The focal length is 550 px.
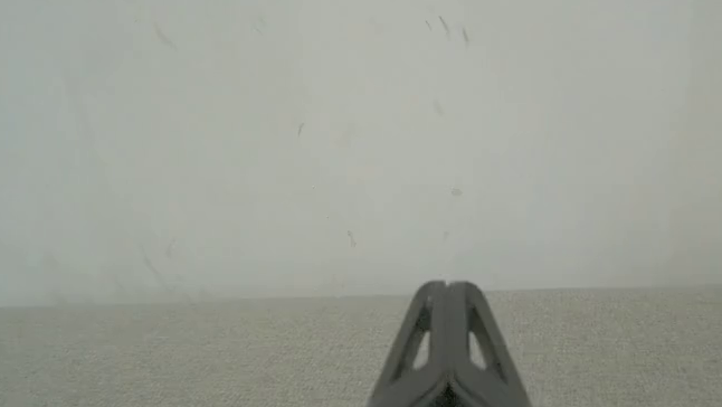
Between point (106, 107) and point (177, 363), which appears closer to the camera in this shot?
point (177, 363)

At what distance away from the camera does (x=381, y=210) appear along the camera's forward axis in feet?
1.94

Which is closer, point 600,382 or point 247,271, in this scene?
point 600,382

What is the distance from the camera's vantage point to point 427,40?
0.50 meters

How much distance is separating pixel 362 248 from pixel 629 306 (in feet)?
1.03

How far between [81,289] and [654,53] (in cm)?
73.3

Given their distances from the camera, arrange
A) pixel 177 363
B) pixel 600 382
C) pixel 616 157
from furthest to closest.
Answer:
1. pixel 616 157
2. pixel 177 363
3. pixel 600 382

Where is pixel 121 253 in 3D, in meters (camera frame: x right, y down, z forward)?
(-0.288, 0.062, 0.721)

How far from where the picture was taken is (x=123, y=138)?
645 mm

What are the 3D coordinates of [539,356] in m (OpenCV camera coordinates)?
(0.112, 0.096, 0.331)

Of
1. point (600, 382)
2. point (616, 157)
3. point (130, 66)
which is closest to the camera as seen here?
point (600, 382)

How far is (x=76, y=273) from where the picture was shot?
76.1 centimetres

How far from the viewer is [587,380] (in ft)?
0.99

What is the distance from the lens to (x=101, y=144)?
658mm

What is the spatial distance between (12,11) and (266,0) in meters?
0.28

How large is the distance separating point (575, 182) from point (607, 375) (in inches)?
10.05

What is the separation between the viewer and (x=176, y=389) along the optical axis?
37.1cm

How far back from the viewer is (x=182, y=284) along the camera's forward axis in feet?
2.34

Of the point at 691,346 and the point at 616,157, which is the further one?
the point at 616,157

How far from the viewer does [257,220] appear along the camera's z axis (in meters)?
0.64

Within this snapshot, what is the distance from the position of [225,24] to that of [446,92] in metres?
0.22

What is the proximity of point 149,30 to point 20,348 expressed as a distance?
0.31 meters

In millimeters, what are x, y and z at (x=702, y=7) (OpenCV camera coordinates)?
(284, -166, 423)
